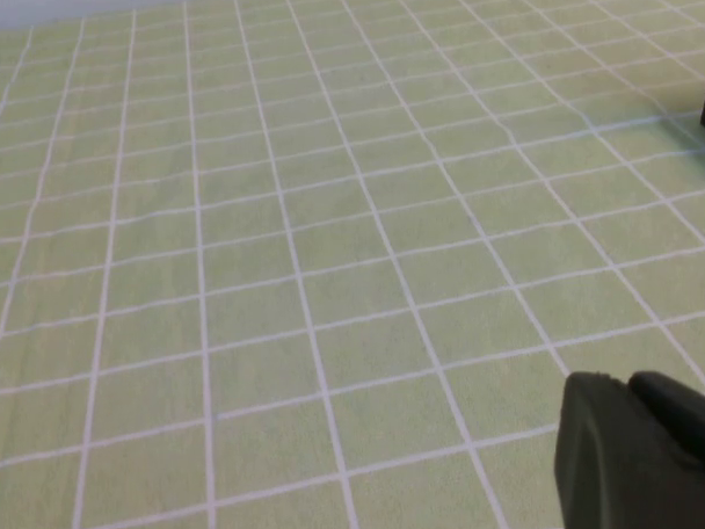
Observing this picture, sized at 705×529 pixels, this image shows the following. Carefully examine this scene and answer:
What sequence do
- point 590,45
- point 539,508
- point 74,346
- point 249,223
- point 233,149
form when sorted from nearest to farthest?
1. point 539,508
2. point 74,346
3. point 249,223
4. point 233,149
5. point 590,45

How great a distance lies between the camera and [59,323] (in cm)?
33.5

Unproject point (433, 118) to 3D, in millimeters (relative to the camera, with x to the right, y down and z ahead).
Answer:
(53, -96, 466)

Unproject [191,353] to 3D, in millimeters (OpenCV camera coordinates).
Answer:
(-72, 40, 311)

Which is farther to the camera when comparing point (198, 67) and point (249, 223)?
point (198, 67)

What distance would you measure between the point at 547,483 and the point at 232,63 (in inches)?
16.97

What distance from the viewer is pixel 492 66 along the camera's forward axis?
0.522m

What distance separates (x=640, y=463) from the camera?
85mm

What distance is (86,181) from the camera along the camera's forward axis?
43.7 centimetres

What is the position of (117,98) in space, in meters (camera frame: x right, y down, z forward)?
(-0.177, -0.125, 0.532)

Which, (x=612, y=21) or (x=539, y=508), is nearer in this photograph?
(x=539, y=508)

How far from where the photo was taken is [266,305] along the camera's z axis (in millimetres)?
332

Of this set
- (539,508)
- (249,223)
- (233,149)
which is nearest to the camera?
(539,508)

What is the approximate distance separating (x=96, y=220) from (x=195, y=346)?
131 mm

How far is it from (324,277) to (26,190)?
0.703ft

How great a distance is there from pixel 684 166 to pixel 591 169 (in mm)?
49

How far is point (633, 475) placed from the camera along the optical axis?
8.2 cm

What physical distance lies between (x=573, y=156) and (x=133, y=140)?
0.931 ft

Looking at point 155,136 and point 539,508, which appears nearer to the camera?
point 539,508

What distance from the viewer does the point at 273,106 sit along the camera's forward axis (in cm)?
50.0

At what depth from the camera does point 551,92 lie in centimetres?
48.0

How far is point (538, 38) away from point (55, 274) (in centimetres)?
39.7

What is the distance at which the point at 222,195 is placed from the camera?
41.2 cm
